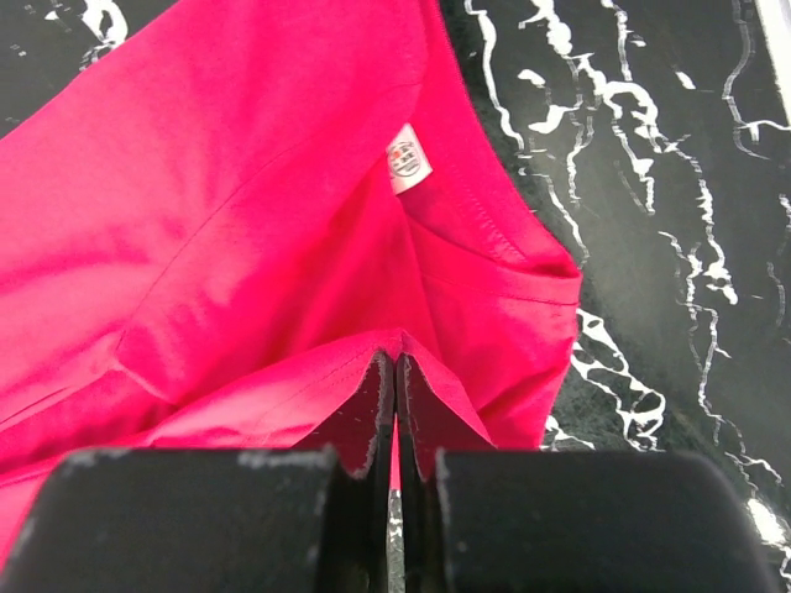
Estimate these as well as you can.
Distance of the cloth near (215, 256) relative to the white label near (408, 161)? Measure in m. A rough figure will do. 0.10 m
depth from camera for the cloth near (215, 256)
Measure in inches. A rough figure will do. 9 in
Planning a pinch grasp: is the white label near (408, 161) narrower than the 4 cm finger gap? yes
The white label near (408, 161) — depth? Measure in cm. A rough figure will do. 22 cm
